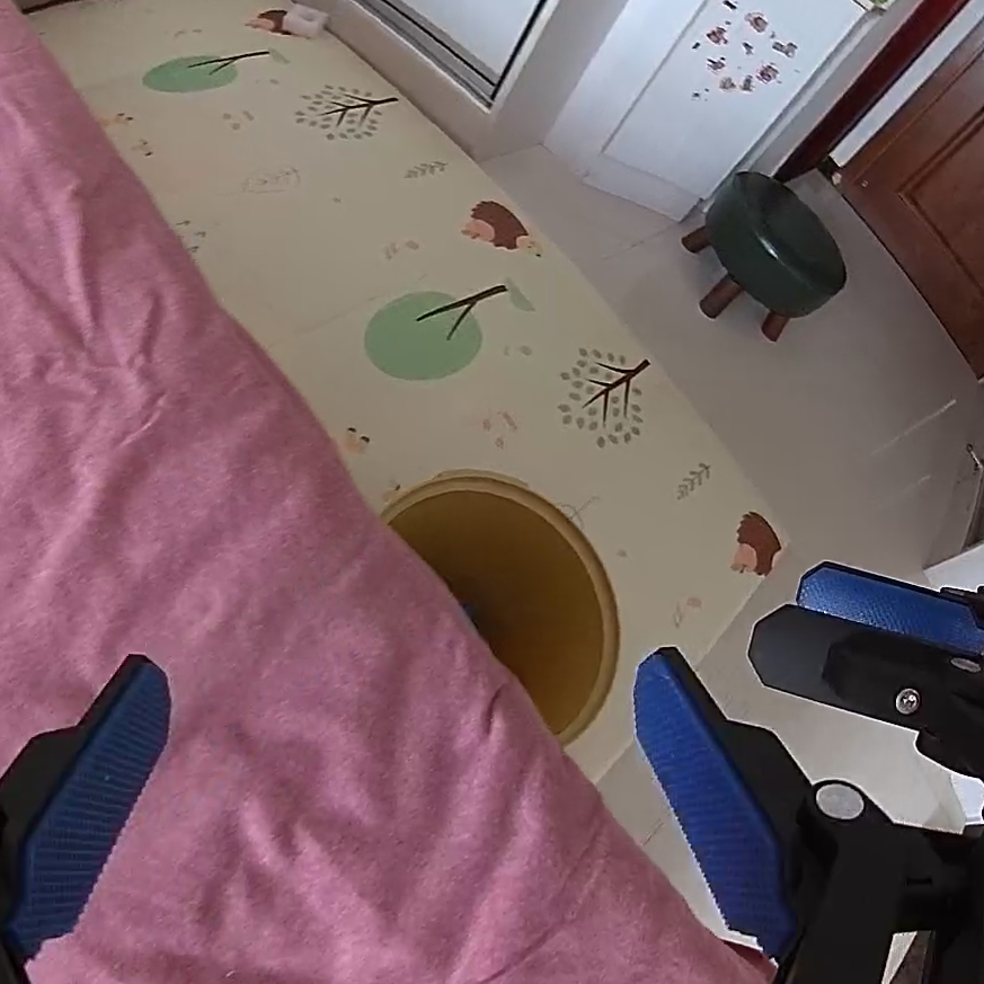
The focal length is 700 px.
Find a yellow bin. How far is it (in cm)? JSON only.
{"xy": [533, 590], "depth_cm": 77.3}
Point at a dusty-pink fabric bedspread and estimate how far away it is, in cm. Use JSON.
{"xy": [371, 884], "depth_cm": 27.8}
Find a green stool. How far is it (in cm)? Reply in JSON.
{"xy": [778, 254], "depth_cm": 118.3}
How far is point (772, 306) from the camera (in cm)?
127.2
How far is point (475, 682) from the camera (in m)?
0.345
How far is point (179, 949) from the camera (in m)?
0.240
